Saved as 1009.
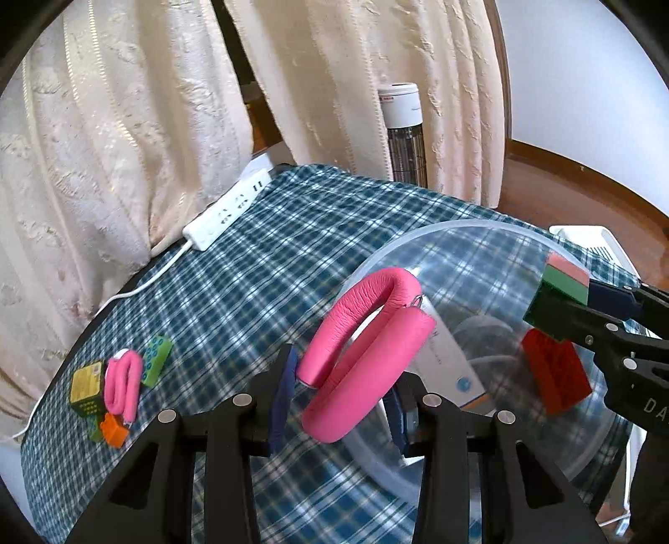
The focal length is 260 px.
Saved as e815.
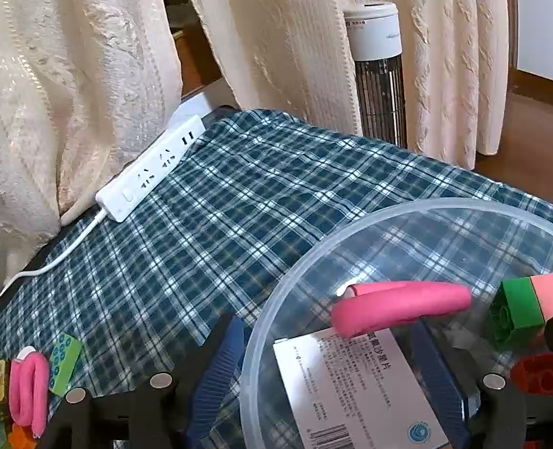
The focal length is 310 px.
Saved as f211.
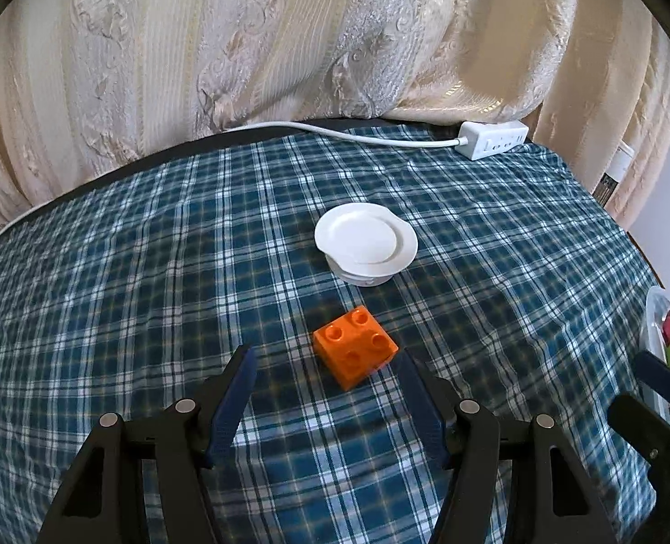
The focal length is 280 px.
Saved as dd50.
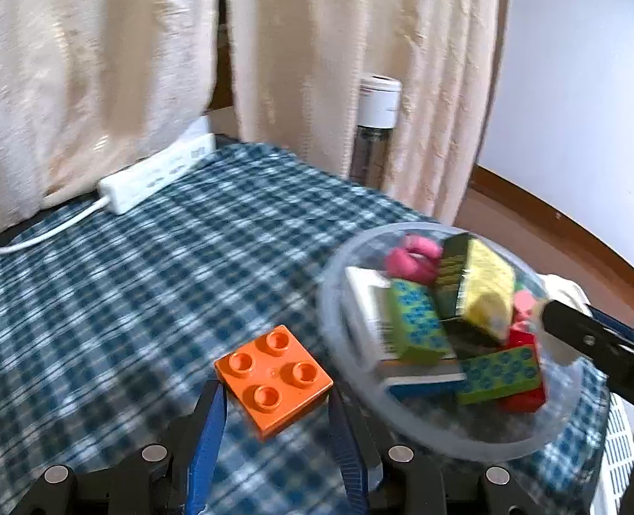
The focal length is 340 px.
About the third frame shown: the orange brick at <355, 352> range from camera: 13.1 centimeters.
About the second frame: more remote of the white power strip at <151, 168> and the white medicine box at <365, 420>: The white power strip.
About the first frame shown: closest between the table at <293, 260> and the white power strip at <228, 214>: The table.
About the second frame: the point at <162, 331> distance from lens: 22.8 centimeters.
